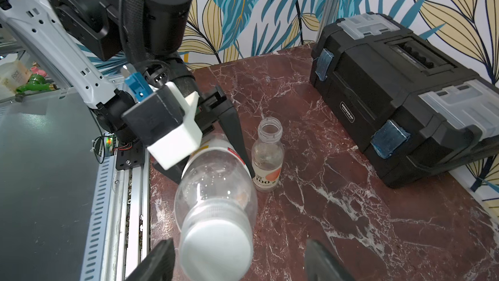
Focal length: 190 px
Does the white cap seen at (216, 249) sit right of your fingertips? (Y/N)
N
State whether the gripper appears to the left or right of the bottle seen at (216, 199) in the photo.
right
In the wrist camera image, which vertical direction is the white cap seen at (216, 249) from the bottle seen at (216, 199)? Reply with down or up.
down
